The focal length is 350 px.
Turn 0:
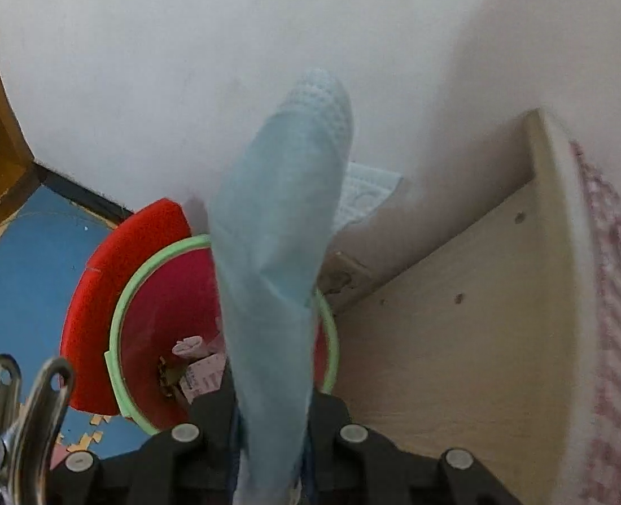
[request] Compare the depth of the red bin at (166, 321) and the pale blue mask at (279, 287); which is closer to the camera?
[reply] The pale blue mask
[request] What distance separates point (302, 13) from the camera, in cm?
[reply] 27.7 cm
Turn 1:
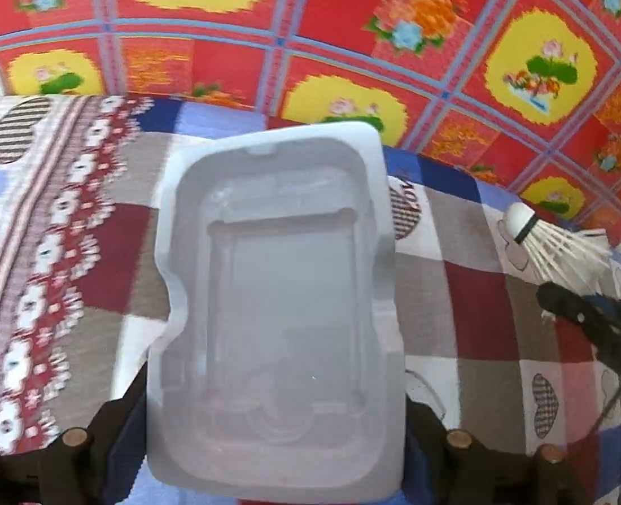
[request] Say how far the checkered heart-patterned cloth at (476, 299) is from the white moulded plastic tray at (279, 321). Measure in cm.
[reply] 21.5 cm
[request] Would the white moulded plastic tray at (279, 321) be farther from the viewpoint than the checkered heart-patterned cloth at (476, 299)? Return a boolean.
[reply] False
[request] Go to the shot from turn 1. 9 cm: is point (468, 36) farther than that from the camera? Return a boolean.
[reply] True
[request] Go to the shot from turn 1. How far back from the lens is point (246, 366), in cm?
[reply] 9.4 cm
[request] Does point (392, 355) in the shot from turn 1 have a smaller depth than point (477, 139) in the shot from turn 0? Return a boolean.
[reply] True
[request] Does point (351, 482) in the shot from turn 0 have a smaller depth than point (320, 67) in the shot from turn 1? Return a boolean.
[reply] True
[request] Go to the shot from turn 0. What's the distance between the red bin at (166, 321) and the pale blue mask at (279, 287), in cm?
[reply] 46.3 cm
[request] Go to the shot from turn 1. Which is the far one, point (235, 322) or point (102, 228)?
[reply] Point (102, 228)
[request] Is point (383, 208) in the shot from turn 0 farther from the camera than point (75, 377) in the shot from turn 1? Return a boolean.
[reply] True
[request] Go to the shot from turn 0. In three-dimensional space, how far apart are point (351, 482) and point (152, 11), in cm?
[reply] 45.0 cm
